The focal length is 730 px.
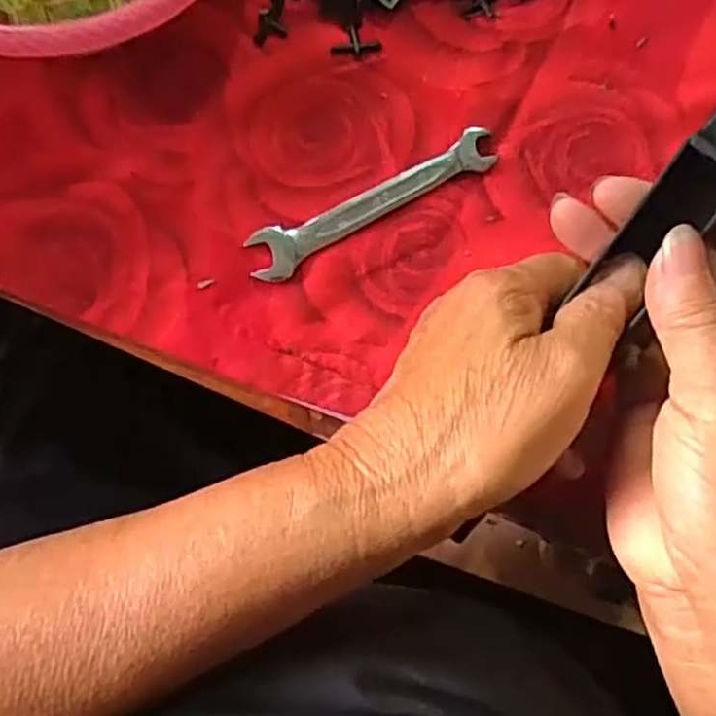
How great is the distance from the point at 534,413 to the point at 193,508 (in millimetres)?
104

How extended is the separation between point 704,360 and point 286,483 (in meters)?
0.130

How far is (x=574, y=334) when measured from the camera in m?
0.229

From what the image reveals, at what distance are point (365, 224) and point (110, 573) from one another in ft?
0.566

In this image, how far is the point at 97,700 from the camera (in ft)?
0.664

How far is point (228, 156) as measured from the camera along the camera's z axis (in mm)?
305

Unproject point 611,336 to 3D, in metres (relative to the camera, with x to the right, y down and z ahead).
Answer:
(0.083, -0.007, 0.238)

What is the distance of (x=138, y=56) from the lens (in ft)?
1.001

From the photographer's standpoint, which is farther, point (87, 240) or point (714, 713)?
point (87, 240)

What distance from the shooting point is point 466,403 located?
216mm

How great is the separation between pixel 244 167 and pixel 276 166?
0.014m

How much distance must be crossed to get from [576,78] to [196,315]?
201 millimetres

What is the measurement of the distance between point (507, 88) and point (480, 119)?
20mm

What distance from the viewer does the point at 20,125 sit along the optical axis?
29.7 centimetres

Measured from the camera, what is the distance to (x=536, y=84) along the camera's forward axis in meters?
0.325

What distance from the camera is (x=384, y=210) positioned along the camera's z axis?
12.22 inches

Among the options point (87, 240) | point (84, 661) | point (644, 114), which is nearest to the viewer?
point (84, 661)

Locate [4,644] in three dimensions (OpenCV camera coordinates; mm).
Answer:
(-94, 76, 195)

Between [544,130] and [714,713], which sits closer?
[714,713]

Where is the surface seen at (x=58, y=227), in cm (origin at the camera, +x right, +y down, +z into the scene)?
(-12.2, -5.3, 29.5)

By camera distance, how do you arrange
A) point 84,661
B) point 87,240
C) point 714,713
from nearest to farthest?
point 84,661
point 714,713
point 87,240

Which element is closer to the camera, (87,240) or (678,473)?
(678,473)

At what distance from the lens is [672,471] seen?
0.216m
